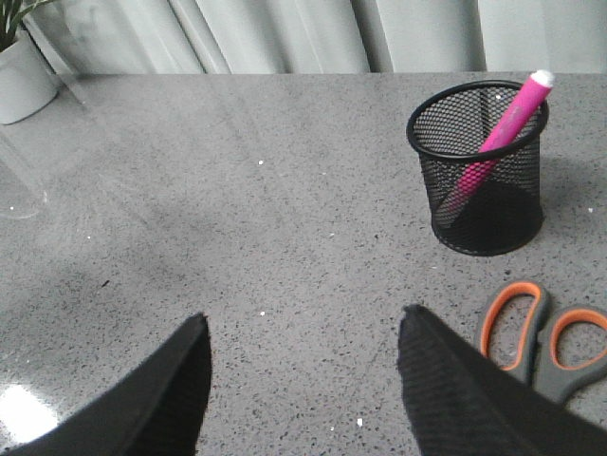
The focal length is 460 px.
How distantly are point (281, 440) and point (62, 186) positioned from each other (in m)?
0.550

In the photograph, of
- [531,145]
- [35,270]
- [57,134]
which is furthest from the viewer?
[57,134]

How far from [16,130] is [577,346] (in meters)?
1.047

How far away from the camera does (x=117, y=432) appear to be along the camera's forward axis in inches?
2.62

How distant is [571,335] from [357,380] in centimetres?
13.3

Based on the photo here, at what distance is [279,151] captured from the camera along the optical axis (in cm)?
55.3

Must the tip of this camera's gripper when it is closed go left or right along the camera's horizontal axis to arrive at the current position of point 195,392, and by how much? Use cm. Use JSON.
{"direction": "left", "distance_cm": 2.3}

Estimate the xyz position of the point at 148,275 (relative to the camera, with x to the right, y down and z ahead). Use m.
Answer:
(-0.157, 0.056, 0.461)

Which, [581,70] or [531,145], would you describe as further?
[581,70]

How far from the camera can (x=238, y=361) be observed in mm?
347

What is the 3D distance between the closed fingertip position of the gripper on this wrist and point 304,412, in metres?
0.205

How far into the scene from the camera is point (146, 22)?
83.2 cm

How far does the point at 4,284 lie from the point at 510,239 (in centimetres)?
53.8

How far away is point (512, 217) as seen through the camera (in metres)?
0.327

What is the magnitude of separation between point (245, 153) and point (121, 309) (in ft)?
0.776

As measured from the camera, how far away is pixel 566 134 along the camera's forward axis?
0.412m

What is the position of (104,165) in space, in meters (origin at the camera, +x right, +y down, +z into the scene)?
(-0.297, -0.077, 0.686)

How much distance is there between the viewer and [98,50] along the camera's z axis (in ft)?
3.257

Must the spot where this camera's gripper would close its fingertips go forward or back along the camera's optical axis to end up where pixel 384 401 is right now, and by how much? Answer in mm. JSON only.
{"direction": "forward", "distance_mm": 171}

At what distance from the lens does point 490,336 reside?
297 mm

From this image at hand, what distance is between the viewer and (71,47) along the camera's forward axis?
1.044 m

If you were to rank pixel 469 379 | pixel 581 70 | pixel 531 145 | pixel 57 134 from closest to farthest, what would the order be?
pixel 469 379 < pixel 531 145 < pixel 581 70 < pixel 57 134

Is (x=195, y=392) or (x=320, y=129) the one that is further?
(x=320, y=129)

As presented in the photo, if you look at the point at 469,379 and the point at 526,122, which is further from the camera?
the point at 526,122

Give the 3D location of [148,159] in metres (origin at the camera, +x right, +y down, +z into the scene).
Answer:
(-0.223, -0.083, 0.657)

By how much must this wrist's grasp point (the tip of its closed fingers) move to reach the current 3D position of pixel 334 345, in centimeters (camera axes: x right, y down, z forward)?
(1.9, 5.8, 21.2)

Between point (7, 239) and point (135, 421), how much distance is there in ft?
2.173
